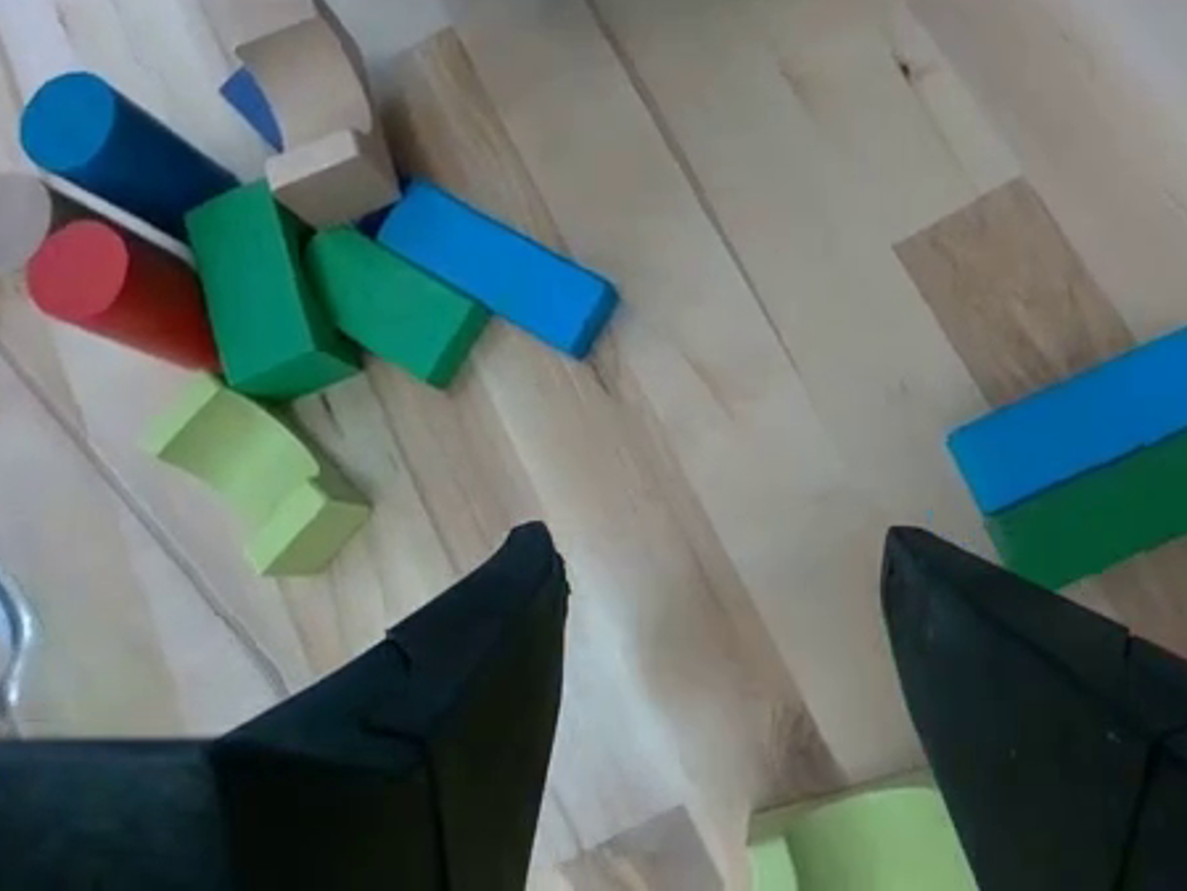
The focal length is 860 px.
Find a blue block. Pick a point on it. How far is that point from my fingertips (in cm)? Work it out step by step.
Where the fingertips would meet: pixel (724, 574), depth ≈ 11.0 cm
Blue block: pixel (1156, 389), depth ≈ 23.1 cm
Ahead = object depth - fingertip depth = 23.1 - 11.0 = 12.1 cm
Right of the fingertips ≈ 12.8 cm
Down from the fingertips ≈ -2.8 cm
Distance = sqrt(ahead^2 + right^2 + down^2) = sqrt(12.1^2 + 12.8^2 + (-2.8)^2) = 17.8 cm
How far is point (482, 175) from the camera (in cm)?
28.7
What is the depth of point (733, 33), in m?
0.283
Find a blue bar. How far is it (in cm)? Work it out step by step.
Position in the image: (93, 138)
Edges: (95, 194), (151, 117)
Apparent span = sqrt((151 - 95)^2 + (194 - 117)^2) = 95 px
Real span ≈ 2.8 cm
Distance = focal length * real span / apparent span = 860 * 2.8 / 95 = 25.3 cm
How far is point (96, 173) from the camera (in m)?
0.242
